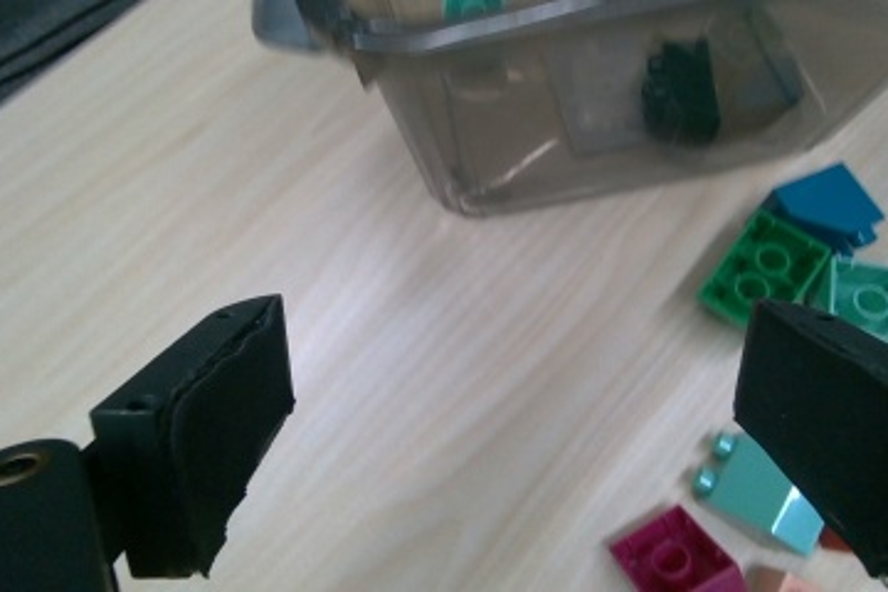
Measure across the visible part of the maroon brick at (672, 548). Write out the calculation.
Physical size ≈ 3.8 cm
Edge pixels: (610, 548), (721, 548)
Size in the image = 721 − 610 = 111 px
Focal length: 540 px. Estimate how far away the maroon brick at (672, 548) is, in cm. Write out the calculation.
Depth = focal length × physical size / size in the image = 540 × 3.8 / 111 = 18.5 cm
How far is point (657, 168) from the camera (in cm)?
24.2
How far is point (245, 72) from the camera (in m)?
0.311
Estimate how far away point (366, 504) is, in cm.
21.9
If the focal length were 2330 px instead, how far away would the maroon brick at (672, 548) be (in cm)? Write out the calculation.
Depth = focal length × physical size / size in the image = 2330 × 3.8 / 111 = 79.8 cm
